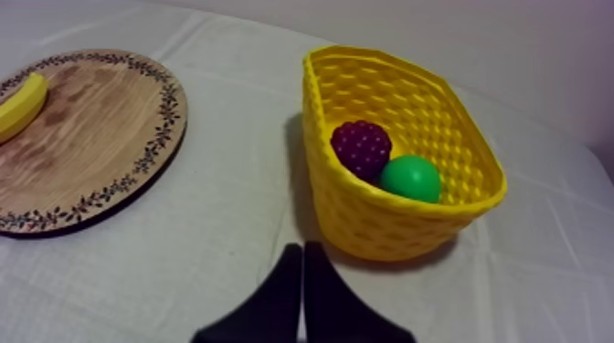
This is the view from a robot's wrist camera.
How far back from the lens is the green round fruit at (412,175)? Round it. 35 cm
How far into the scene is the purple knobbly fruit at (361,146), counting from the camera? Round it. 37 cm
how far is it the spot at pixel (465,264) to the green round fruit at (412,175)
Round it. 11 cm
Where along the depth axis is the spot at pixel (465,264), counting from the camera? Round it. 35 cm
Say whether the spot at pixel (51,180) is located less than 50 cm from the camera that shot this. yes
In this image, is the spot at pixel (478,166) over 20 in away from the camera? no
